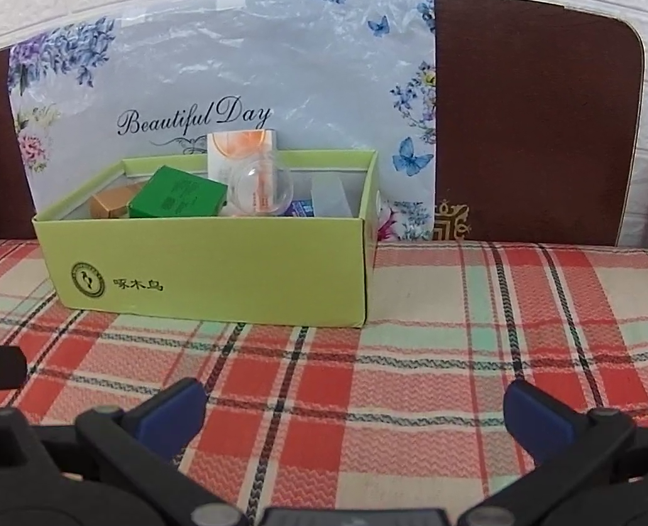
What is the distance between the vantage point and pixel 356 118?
42.0 cm

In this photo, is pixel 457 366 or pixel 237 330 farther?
pixel 237 330

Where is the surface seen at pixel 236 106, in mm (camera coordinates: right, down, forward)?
(-86, -151, 428)

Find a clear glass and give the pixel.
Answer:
(264, 189)

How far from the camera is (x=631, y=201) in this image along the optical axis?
1.423ft

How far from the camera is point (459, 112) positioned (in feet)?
1.324

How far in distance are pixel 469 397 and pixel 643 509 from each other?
0.783 ft

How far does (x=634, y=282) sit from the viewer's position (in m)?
0.354

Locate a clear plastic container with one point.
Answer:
(330, 198)

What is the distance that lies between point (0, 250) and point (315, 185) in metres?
0.430

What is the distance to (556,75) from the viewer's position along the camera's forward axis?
1.215 feet

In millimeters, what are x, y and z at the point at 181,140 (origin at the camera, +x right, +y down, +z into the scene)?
(-146, -125, 453)

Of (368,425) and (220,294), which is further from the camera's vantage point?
(220,294)

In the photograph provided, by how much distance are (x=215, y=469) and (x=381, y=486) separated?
0.091 meters

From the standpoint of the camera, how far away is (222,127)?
439mm

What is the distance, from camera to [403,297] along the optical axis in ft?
1.208

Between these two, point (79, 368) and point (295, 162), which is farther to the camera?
point (295, 162)

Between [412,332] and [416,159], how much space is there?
0.588ft

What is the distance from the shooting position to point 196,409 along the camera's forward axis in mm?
119
